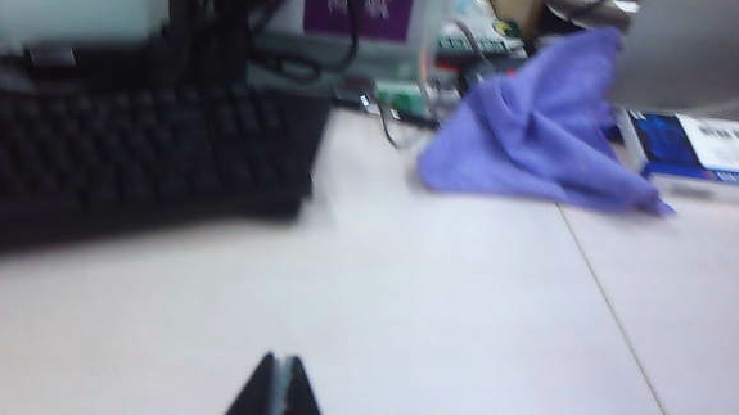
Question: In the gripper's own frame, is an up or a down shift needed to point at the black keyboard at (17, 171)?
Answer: Move down.

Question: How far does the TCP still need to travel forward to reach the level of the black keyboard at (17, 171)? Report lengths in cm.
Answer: Estimated 28.1 centimetres.

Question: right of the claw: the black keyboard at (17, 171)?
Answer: nope

